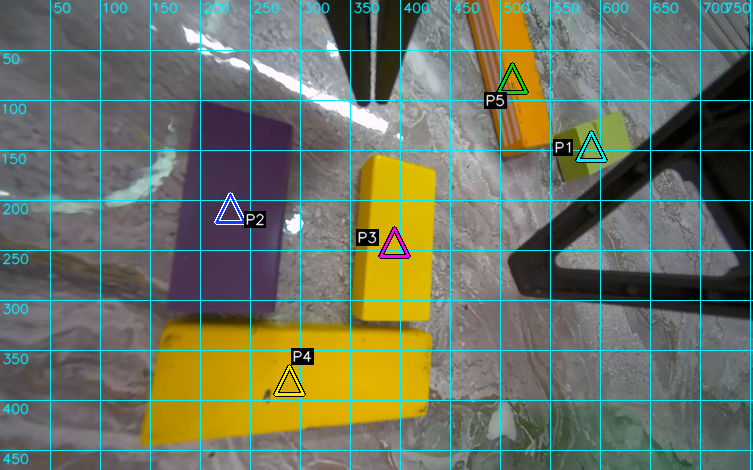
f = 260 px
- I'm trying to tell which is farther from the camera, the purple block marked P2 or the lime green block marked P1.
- the lime green block
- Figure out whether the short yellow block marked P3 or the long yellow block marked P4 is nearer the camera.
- the long yellow block
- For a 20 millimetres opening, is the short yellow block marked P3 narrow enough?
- no
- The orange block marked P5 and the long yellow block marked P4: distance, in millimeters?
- approximately 169 millimetres
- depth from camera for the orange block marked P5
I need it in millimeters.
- approximately 142 millimetres
